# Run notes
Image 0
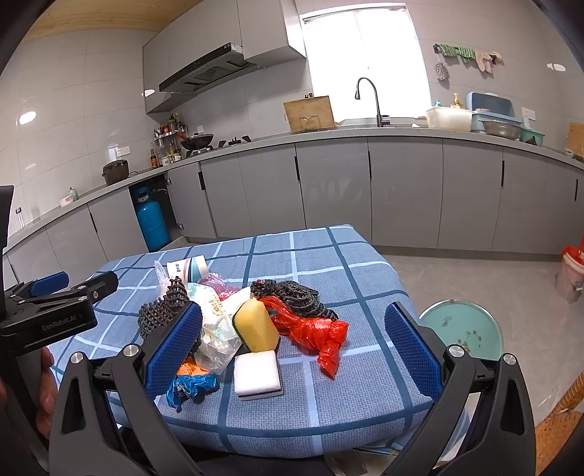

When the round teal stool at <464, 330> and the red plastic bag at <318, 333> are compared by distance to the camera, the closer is the red plastic bag.
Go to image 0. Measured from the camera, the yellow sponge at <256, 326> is 26 cm away.
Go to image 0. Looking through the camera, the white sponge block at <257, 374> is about 23 cm away.
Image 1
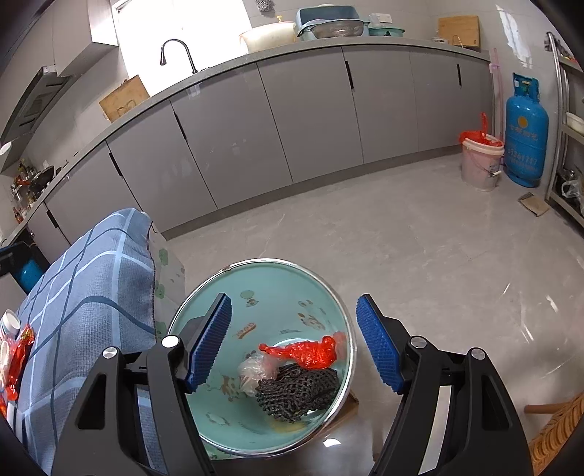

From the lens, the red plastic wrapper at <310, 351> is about 31 cm away.
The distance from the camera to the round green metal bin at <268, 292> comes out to 30 cm.
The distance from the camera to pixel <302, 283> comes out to 26 cm.
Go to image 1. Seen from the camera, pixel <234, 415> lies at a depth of 23 cm.
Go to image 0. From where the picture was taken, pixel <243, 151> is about 140 cm away.
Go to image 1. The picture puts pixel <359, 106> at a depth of 94 cm.
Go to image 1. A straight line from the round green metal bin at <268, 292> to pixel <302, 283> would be 7 cm long.
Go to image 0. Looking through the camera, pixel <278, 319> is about 31 cm away.
